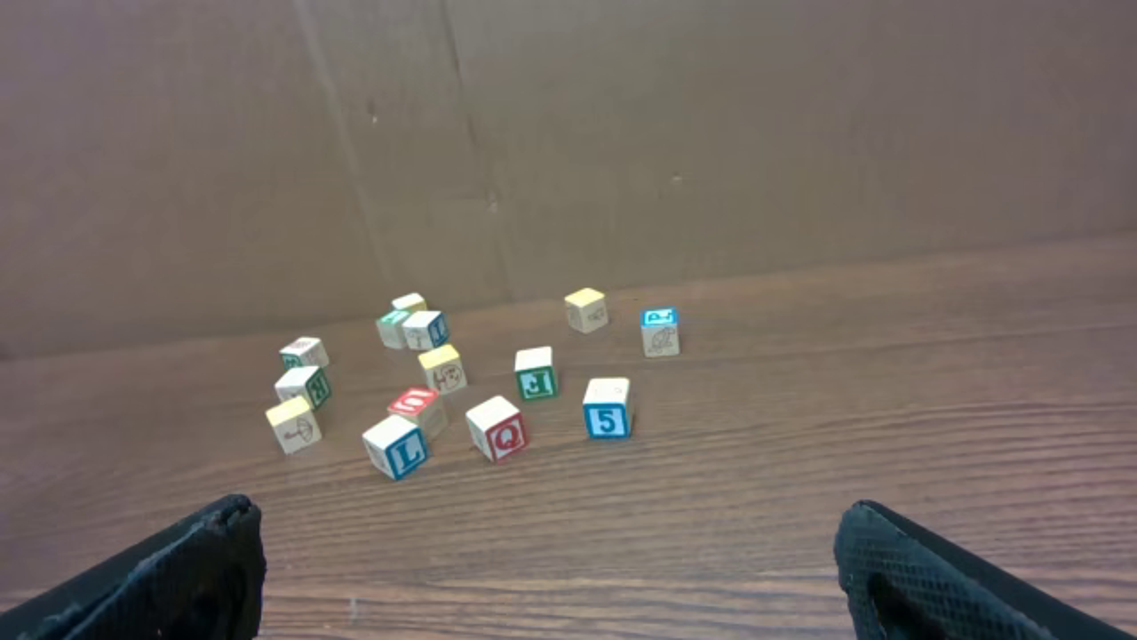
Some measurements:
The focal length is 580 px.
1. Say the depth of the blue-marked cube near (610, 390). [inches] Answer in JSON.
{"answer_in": 15.9}
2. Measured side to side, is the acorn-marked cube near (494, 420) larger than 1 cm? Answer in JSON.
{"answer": true}
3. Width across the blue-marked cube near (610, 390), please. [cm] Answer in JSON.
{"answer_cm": 3.3}
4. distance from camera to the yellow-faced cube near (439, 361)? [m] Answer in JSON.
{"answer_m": 0.488}
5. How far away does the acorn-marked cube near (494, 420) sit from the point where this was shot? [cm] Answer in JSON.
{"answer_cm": 39.9}
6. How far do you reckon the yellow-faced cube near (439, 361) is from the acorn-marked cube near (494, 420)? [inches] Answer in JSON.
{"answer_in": 4.4}
